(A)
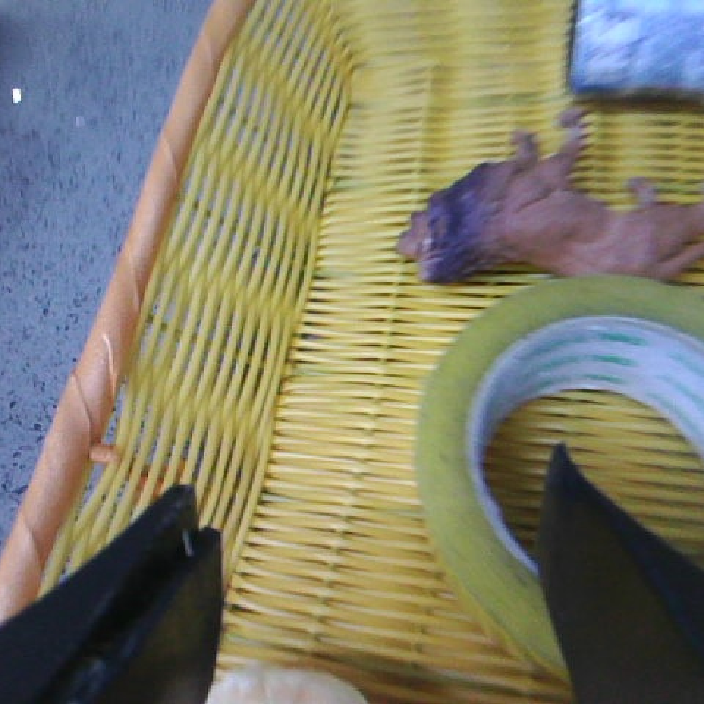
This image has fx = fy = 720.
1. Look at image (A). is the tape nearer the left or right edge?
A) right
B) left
A)
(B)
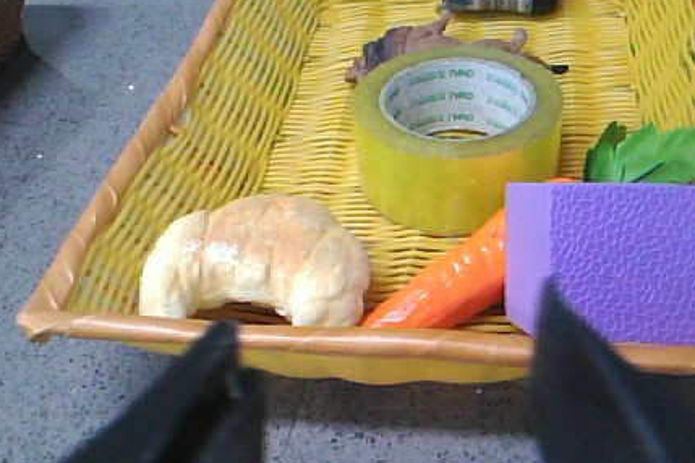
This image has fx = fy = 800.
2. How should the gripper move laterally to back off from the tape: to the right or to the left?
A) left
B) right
A)
